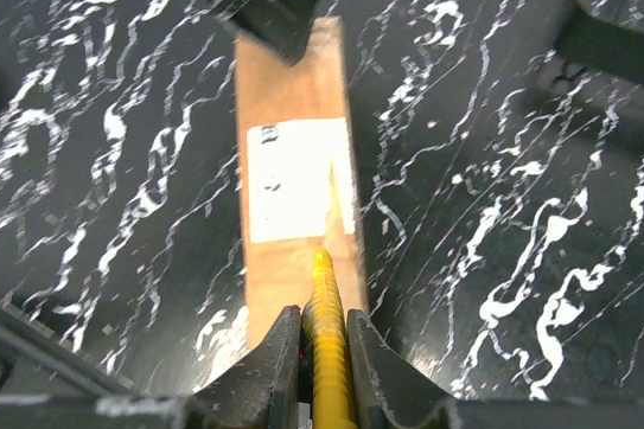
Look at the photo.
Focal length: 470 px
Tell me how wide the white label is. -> 2.6 in
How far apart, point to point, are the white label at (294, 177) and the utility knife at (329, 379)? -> 7.9 in
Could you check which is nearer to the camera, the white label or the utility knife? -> The utility knife
